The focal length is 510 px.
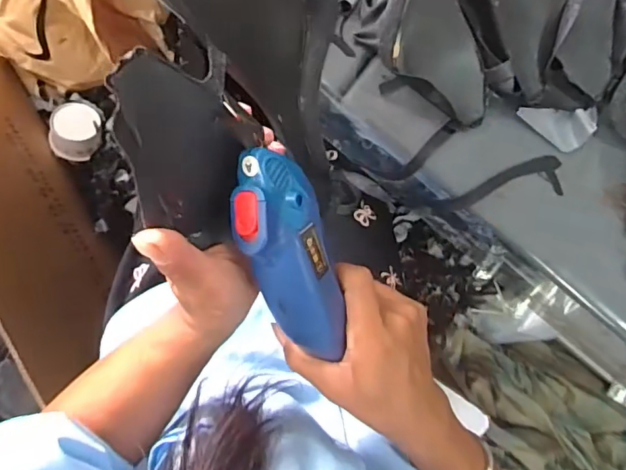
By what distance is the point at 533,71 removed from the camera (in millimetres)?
381

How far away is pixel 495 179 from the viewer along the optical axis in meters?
0.429

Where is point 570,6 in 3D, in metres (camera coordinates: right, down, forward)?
(0.187, -0.166, 0.368)

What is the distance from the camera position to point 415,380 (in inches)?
12.27

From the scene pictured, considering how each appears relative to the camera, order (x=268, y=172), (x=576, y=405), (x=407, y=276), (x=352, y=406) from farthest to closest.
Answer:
(x=576, y=405), (x=407, y=276), (x=352, y=406), (x=268, y=172)

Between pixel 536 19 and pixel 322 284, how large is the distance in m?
0.254

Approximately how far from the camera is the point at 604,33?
0.387 m

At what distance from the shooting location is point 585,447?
118.3cm

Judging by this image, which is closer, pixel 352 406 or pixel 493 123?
pixel 352 406

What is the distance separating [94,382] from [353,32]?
322mm

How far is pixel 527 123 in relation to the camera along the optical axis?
0.417 metres

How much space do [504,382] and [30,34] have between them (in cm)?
122.9

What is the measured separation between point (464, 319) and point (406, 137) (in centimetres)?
79.7

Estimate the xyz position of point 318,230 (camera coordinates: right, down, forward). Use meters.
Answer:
(0.003, -0.002, 0.275)

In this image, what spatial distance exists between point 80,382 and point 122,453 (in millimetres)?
58

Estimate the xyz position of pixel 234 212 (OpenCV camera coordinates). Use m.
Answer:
(-0.040, -0.012, 0.258)

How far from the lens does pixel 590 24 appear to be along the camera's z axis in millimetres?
381

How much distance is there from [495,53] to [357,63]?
0.103 metres

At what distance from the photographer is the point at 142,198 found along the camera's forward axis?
0.222 metres

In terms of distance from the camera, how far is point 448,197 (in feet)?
1.414

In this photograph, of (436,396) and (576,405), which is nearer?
(436,396)

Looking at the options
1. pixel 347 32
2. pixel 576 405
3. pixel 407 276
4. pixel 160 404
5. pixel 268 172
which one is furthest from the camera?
pixel 576 405

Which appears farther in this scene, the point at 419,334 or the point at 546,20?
the point at 546,20
